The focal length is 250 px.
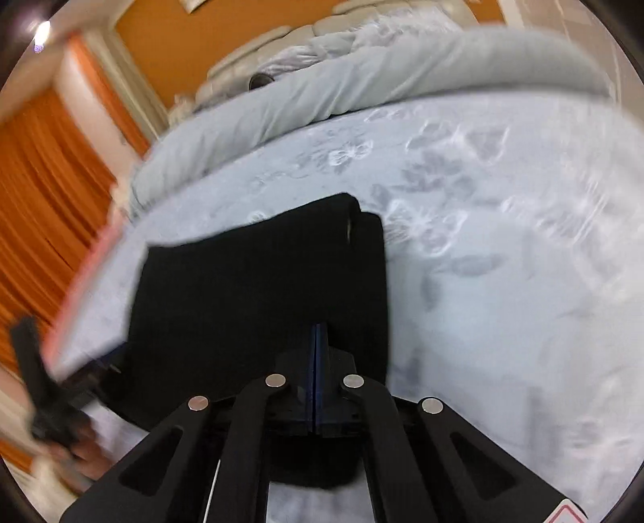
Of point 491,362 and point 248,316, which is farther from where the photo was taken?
point 248,316

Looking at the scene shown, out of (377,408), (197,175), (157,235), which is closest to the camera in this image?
(377,408)

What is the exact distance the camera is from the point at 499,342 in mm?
91

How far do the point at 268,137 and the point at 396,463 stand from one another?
0.626 metres

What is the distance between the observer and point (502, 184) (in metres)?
0.148

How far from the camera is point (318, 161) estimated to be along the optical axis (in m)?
0.300

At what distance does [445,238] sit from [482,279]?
1.52 inches

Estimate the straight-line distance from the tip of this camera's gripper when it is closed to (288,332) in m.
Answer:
0.022

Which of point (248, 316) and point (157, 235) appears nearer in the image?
point (248, 316)

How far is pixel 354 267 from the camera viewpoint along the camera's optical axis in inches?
5.73

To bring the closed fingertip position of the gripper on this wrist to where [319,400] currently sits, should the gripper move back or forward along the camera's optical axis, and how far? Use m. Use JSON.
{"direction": "back", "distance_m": 0.057}

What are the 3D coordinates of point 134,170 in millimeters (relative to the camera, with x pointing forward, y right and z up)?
(792, -814, 433)

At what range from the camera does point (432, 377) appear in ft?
0.320

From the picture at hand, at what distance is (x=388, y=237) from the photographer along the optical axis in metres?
0.164

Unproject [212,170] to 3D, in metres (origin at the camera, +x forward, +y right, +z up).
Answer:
(0.604, -0.303, 0.275)

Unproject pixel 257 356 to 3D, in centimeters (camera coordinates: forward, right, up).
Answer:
(14.0, -3.9, -5.2)

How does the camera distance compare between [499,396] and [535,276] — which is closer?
[499,396]

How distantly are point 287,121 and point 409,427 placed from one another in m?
0.587

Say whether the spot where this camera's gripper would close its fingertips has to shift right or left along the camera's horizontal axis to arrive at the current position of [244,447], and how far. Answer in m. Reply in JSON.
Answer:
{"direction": "left", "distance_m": 0.020}

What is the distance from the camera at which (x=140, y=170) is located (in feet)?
2.468

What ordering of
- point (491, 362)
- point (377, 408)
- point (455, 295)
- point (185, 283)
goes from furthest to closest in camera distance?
1. point (185, 283)
2. point (455, 295)
3. point (491, 362)
4. point (377, 408)

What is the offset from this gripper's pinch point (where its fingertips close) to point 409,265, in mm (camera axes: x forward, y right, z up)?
(13, 50, 40)

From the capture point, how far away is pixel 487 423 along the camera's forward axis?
2.84 inches

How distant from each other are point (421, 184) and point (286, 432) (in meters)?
0.195

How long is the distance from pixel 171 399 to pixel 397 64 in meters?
0.599

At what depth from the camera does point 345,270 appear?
0.146 meters
